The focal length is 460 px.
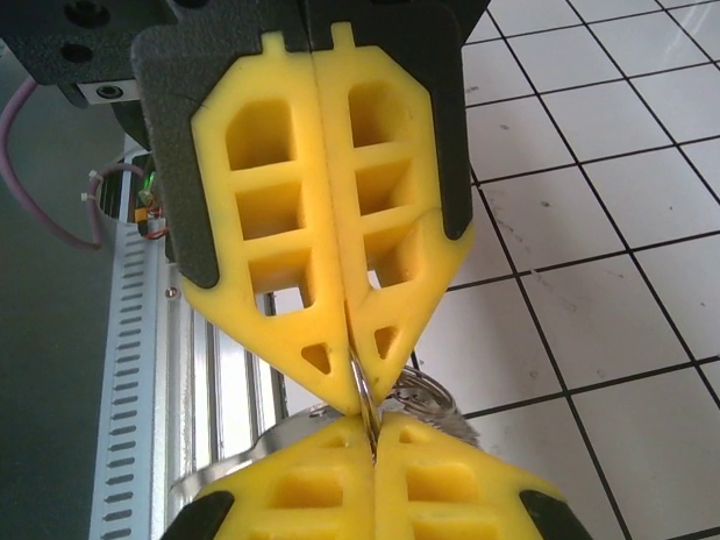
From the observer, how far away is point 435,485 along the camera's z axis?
0.233 feet

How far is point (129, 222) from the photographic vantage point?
42.4cm

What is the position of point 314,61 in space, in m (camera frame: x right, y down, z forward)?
(-0.007, -0.033, 0.072)

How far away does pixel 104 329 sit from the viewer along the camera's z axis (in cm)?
37.1

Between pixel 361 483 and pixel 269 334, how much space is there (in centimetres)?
2.7

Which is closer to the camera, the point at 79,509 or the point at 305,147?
the point at 305,147

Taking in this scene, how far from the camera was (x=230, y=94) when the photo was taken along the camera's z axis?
7.0 centimetres

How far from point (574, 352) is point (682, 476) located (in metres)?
0.101

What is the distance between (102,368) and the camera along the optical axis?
0.354 m

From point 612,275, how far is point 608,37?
318 millimetres

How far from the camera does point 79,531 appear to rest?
29.9 cm

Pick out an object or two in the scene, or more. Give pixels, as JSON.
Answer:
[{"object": "keyring", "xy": [363, 392]}]

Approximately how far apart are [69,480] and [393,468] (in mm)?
341

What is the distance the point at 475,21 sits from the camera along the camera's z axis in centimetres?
11.0

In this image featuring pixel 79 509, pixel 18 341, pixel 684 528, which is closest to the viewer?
pixel 684 528

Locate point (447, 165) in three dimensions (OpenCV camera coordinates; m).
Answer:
(0.015, -0.018, 0.080)

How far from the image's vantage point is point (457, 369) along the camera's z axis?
339mm

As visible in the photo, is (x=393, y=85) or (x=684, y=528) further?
(x=684, y=528)
